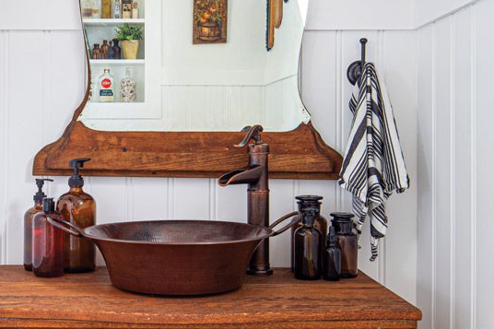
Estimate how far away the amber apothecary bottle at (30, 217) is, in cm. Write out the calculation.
Opposite edges: (44, 177), (24, 268)
True size: about 23.6 cm
Size in the image = sqrt((44 - 24)^2 + (268 - 177)^2) = 93 px
Focal length: about 710 px
Distance = focal length * true size / size in the image = 710 * 23.6 / 93 = 180.2 cm
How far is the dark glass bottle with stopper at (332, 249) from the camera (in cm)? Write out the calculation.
Opposite edges: (333, 224), (333, 281)
True size: about 13.6 cm
Size in the image = 281 - 224 = 57 px
Distance = focal length * true size / size in the image = 710 * 13.6 / 57 = 169.4 cm
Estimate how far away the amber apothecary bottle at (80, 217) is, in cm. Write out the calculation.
Opposite edges: (76, 158), (75, 273)
True size: about 29.1 cm
Size in the image = sqrt((76 - 75)^2 + (273 - 158)^2) = 115 px
Distance = focal length * true size / size in the image = 710 * 29.1 / 115 = 179.7 cm
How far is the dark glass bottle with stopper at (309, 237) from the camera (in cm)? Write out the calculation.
Opposite edges: (309, 195), (309, 279)
True size: about 21.0 cm
Size in the image = 279 - 195 = 84 px
Distance = focal length * true size / size in the image = 710 * 21.0 / 84 = 177.5 cm
